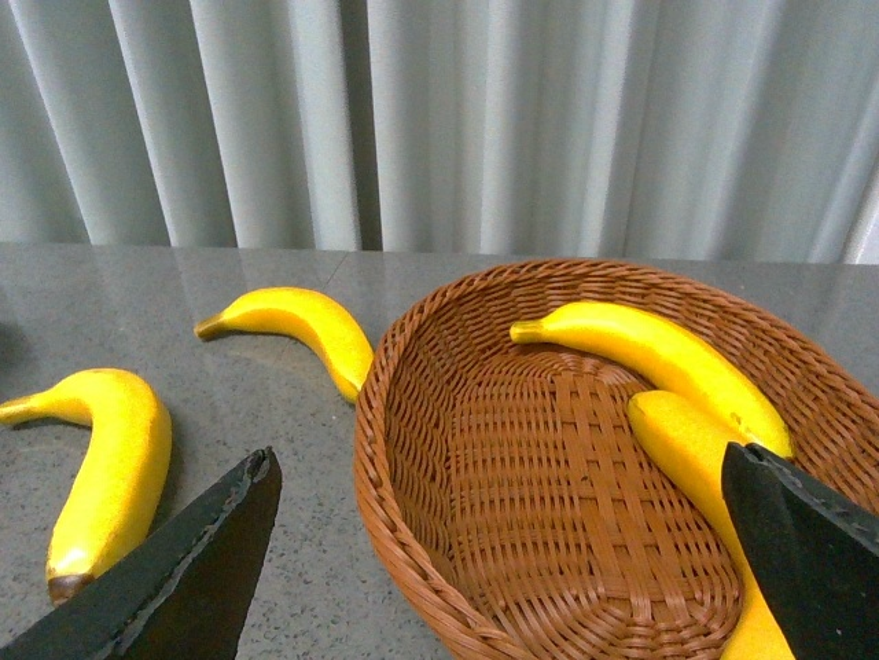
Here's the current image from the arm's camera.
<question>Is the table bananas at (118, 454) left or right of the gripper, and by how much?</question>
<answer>Left by 17 cm.</answer>
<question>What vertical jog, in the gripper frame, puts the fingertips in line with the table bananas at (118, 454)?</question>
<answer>Down by 12 cm.</answer>
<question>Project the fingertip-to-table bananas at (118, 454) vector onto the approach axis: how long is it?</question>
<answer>Around 14 cm.</answer>
